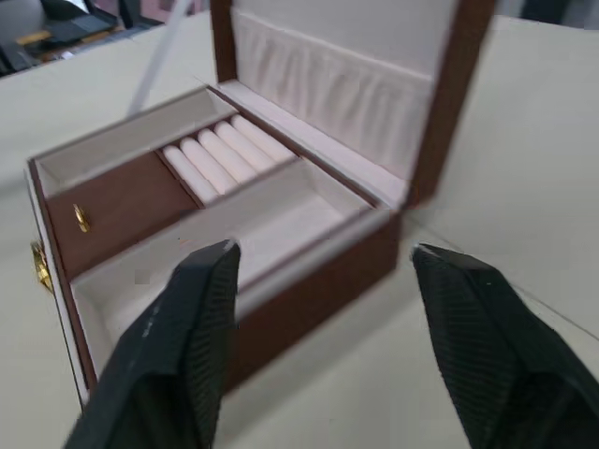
Query: Measured from the camera, is point (343, 103) farther than point (236, 88)?
1: No
2: Yes
Result: 1
Query: Measured from the camera, is point (327, 72) farther than point (216, 385)?
1: Yes
2: No
Result: 1
Query: Measured from the camera, is point (173, 233) farther than point (445, 223)?
1: No
2: Yes
Result: 1
